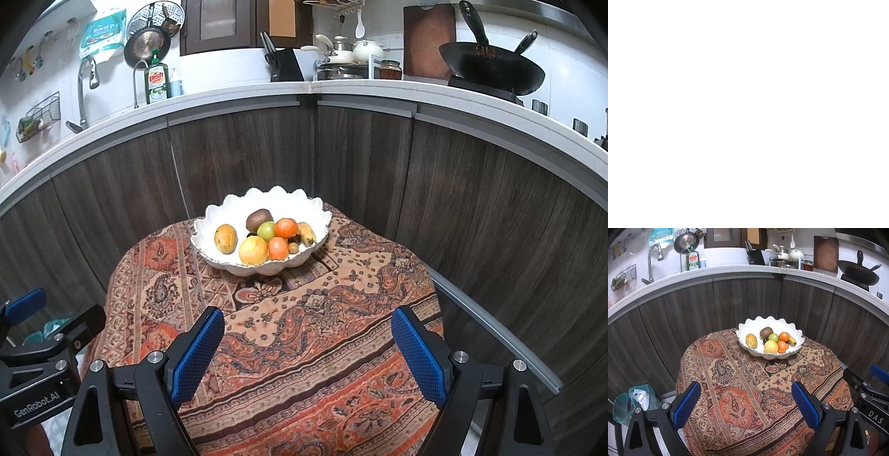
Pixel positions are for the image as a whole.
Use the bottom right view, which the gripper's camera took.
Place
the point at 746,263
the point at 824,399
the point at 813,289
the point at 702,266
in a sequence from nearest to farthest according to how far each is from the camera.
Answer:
the point at 824,399 → the point at 813,289 → the point at 702,266 → the point at 746,263

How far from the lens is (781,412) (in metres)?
0.25

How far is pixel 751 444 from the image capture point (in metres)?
0.18

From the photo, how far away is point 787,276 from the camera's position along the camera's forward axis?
609 mm

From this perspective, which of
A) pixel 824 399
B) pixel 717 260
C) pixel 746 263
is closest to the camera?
pixel 824 399

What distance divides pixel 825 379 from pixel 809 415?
1.191 ft

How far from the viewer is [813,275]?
1.435 feet

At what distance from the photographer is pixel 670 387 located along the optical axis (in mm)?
652

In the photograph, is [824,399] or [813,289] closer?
[824,399]

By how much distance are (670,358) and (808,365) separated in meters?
0.72

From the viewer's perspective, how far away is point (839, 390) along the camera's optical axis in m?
0.28

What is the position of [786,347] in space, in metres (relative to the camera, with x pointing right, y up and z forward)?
(0.148, -0.021, 0.430)

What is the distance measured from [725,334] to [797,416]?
479 mm

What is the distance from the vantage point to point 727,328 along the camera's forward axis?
679 millimetres

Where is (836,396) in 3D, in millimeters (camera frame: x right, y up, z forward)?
(295, -175, 264)

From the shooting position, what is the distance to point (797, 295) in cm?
59.7

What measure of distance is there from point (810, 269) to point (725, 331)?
0.98 metres

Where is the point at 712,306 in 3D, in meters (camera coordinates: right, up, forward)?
(-0.186, 0.190, 0.563)

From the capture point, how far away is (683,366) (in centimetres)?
38.1

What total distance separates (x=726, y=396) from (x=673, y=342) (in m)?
0.45

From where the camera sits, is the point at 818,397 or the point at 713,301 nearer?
the point at 818,397

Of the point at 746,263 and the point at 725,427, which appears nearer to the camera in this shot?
the point at 725,427

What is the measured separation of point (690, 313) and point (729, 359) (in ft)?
1.05
